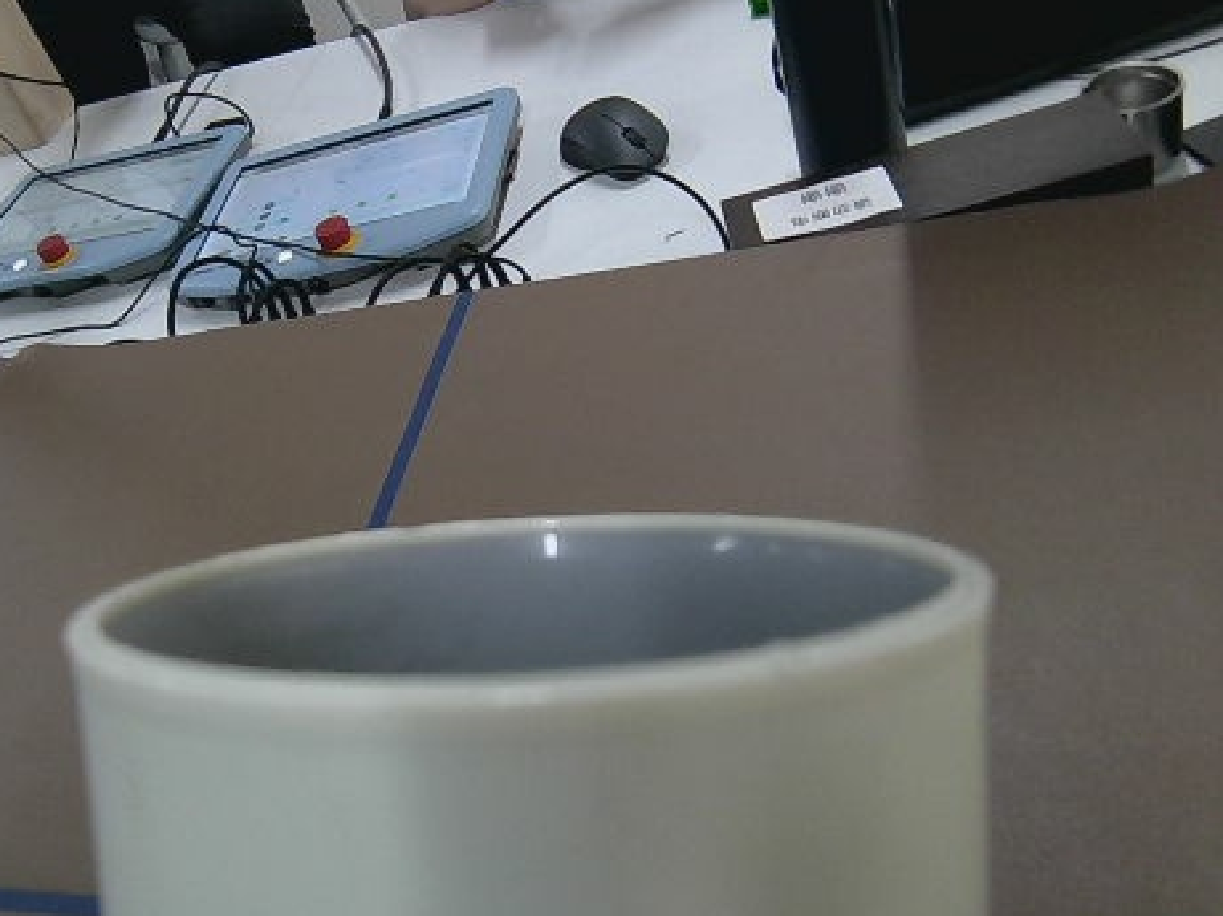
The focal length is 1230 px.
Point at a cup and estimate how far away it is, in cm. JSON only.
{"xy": [537, 850], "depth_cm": 9.5}
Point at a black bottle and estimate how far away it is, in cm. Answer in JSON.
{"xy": [834, 3], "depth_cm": 73.9}
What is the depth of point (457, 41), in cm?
128.9
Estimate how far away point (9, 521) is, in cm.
74.1
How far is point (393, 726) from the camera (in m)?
0.095
